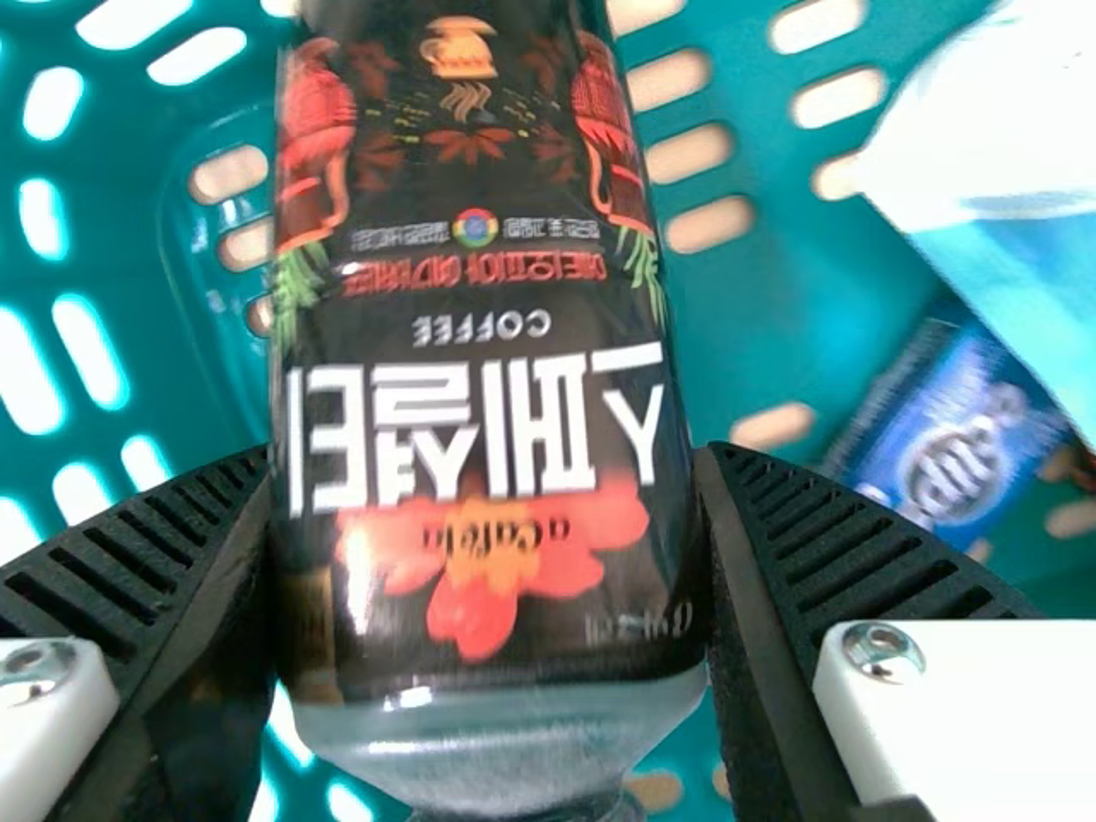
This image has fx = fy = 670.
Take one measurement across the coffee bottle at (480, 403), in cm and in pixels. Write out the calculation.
True size ≈ 5.8 cm
Edges: (272, 412), (676, 396)
Size in the image = √((676 − 272)² + (412 − 396)²) = 404 px
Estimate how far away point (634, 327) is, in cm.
9.5
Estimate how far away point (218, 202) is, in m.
0.16
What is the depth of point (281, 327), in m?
0.10
